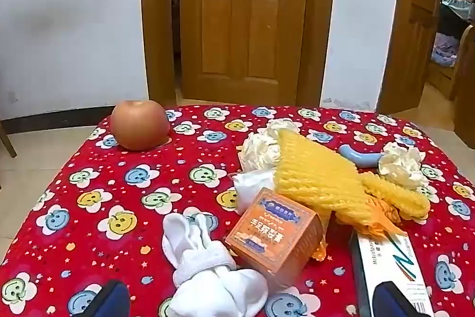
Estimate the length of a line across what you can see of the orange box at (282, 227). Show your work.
Physical size ≈ 5.0 cm
Edge pixels: (253, 268), (300, 204)
Apparent size = sqrt((300 - 253)^2 + (268 - 204)^2) = 79 px
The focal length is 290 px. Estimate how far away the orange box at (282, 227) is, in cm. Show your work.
Distance = focal length * physical size / apparent size = 290 * 5.0 / 79 = 18.4 cm
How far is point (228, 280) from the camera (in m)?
0.17
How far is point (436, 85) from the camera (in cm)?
276.1
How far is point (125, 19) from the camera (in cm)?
120.8
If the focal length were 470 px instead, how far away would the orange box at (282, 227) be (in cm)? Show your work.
Distance = focal length * physical size / apparent size = 470 * 5.0 / 79 = 29.7 cm
